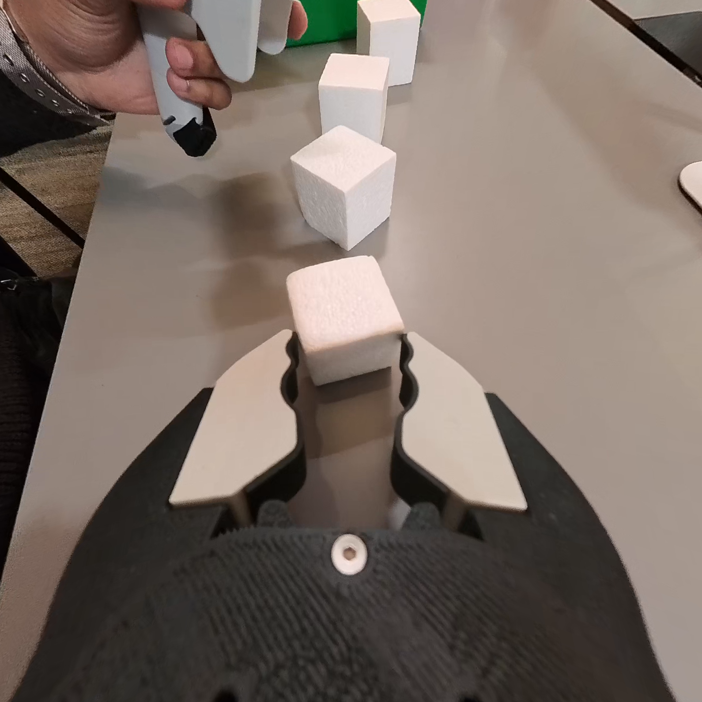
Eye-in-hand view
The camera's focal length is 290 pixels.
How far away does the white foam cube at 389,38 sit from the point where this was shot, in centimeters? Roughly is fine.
27 cm.

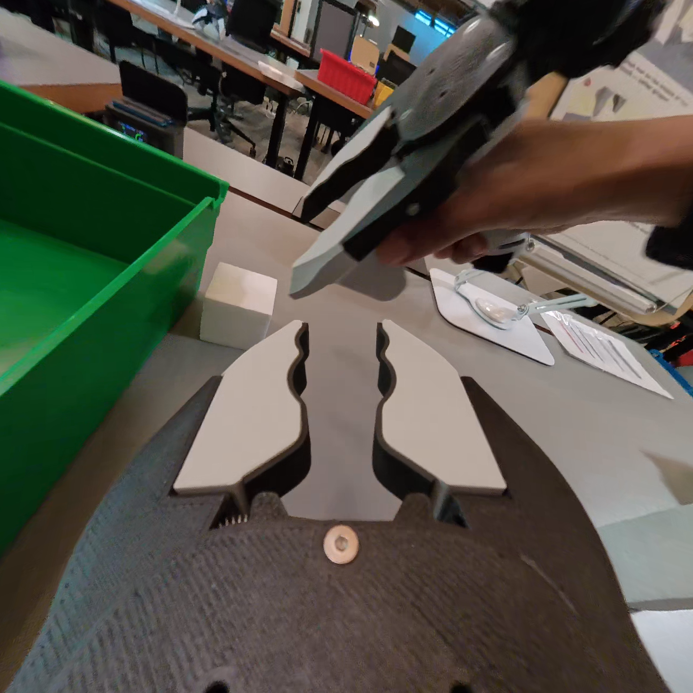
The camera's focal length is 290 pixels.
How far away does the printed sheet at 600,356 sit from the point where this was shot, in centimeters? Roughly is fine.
59 cm.

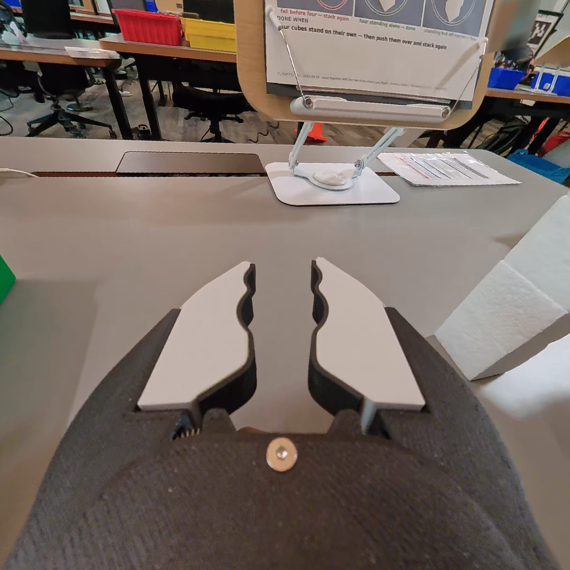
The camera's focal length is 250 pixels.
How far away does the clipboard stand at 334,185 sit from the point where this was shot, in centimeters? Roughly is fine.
45 cm.

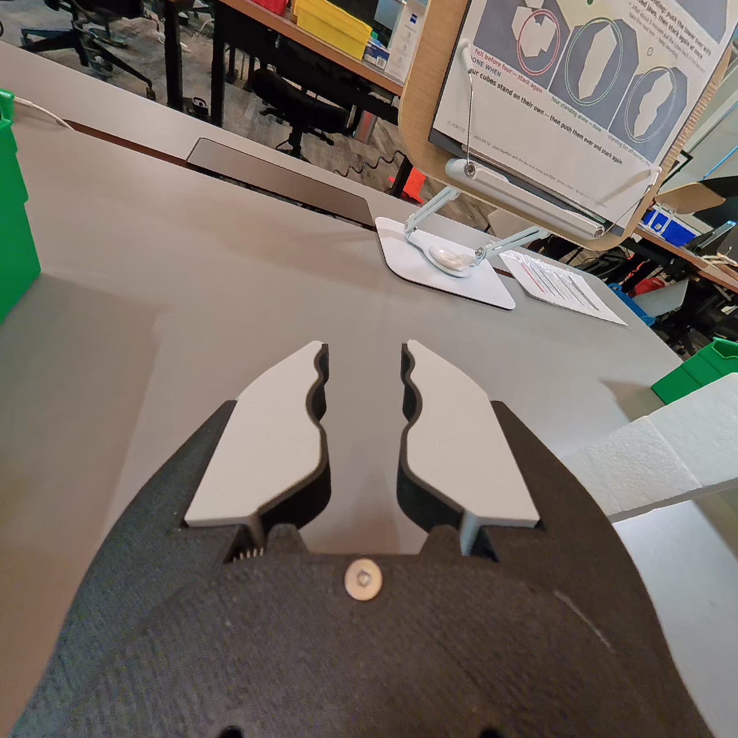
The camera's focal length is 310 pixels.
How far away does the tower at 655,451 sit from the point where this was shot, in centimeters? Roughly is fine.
20 cm.

